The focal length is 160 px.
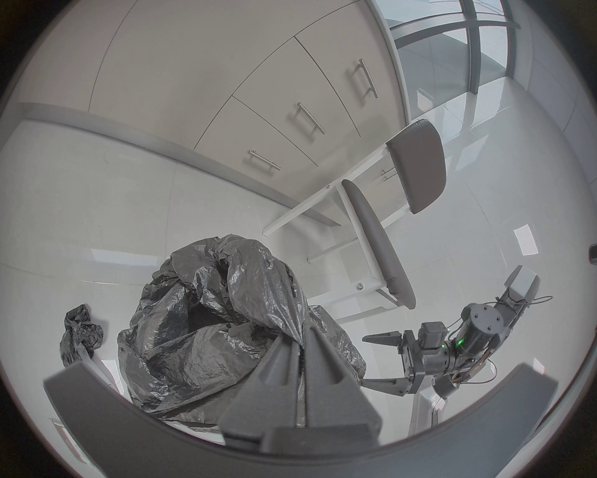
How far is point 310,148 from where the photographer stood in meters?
0.579

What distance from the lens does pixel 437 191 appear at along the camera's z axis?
1.763ft

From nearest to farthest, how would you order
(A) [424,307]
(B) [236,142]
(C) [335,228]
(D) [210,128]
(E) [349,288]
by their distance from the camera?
(E) [349,288] → (D) [210,128] → (B) [236,142] → (A) [424,307] → (C) [335,228]

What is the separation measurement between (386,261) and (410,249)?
1032mm

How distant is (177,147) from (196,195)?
18.5cm

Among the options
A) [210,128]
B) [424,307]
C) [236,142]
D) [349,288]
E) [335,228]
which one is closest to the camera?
[349,288]

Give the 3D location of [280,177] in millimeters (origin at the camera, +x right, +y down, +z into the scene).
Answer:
(-80, -275, 686)

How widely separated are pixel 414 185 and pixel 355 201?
30.9 cm

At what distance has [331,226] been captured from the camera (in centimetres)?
141.1

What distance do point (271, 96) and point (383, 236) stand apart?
486 mm

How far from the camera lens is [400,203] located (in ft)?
3.676

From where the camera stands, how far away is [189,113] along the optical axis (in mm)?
324

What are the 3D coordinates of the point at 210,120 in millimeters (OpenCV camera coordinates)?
(-259, -350, 372)

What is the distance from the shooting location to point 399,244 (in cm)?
112.3

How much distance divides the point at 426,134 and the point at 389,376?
159.5 cm

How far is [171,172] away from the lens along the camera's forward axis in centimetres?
45.1

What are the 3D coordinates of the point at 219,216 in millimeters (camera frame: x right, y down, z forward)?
(-296, -86, 566)

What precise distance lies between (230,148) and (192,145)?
0.416 feet

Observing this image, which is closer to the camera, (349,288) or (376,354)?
(349,288)

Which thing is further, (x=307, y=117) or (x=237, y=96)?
(x=307, y=117)

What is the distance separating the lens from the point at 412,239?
3.515 feet

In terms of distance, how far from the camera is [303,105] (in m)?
0.410

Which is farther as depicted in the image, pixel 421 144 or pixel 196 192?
pixel 196 192
